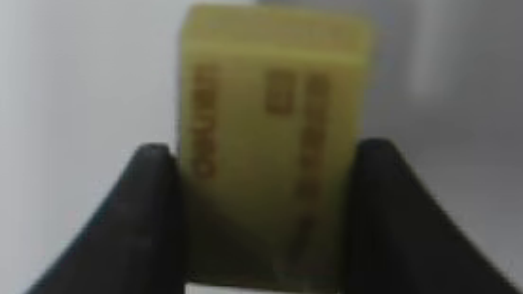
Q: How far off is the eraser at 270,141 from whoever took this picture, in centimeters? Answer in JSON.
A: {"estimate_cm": 10.1}
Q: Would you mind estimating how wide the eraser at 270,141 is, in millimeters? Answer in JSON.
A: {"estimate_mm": 20}
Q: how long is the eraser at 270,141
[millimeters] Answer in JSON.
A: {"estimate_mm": 33}
